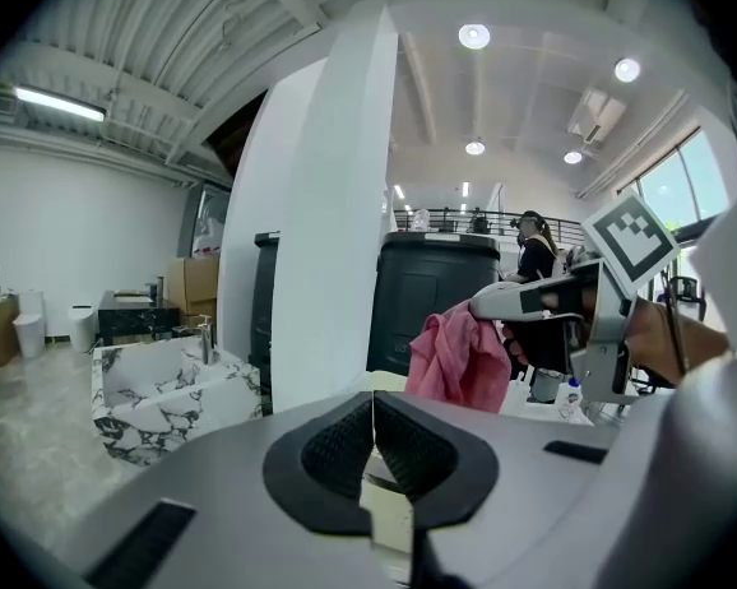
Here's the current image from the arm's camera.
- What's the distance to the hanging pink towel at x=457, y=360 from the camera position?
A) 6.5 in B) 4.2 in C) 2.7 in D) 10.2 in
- A
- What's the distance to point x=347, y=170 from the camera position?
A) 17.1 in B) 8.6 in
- A
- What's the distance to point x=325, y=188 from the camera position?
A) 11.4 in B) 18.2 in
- B
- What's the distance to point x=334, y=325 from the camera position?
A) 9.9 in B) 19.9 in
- B
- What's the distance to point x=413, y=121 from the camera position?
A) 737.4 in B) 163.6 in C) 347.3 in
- B
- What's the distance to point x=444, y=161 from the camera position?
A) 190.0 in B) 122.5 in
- A
